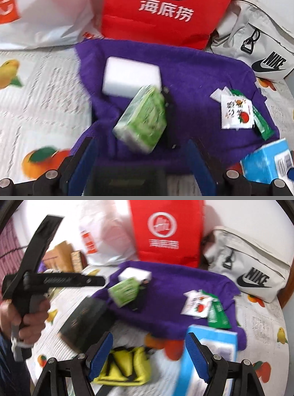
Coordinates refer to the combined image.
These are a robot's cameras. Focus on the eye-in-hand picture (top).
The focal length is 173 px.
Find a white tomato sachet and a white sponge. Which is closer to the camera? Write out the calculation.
White tomato sachet: at (235, 114), depth ≈ 27.3 cm
White sponge: at (131, 81), depth ≈ 23.5 cm
Depths: 23.5 < 27.3
Answer: white sponge
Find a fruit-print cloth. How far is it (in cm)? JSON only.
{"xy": [4, 125], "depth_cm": 18.3}
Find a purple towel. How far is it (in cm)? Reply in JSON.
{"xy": [190, 81], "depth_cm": 31.5}
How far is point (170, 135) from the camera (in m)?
0.226
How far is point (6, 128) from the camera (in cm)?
18.2
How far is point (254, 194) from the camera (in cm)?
6.1
